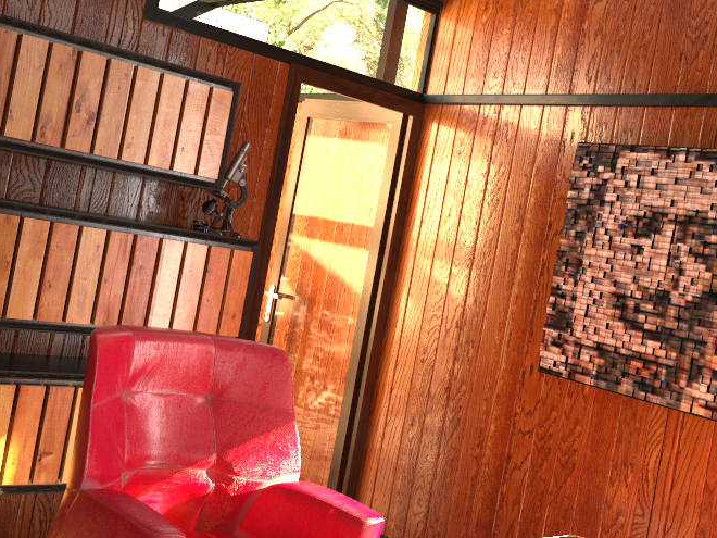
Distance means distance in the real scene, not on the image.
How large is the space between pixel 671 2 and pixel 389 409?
2.06 m

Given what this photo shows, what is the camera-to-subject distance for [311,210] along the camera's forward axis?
4670 millimetres

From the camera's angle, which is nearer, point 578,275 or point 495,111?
point 578,275

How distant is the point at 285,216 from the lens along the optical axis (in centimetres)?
477

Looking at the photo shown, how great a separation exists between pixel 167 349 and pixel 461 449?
1771 millimetres

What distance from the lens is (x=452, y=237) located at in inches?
161

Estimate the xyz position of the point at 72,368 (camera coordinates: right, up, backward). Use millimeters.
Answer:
(-941, -327, -3229)

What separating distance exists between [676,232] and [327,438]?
1967 mm

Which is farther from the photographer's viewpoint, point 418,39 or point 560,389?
point 418,39

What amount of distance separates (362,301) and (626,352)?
1.43 m

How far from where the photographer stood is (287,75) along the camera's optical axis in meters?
3.85

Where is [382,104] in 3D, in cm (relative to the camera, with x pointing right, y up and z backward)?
(11, 71, -417)

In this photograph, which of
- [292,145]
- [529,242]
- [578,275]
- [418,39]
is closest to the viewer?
[578,275]

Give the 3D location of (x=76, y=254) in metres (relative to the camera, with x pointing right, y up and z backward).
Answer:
(-0.89, 0.05, -3.10)

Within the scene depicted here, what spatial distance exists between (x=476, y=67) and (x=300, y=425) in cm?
184

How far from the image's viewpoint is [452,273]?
4.07 m

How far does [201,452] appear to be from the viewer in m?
2.52

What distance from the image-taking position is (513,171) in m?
3.87

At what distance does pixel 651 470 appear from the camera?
10.6 ft

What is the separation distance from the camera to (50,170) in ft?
10.9

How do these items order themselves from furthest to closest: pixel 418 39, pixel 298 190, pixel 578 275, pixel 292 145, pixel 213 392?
pixel 292 145
pixel 298 190
pixel 418 39
pixel 578 275
pixel 213 392

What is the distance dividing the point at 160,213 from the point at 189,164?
14.9 inches

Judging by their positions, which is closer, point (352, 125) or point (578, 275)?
point (578, 275)
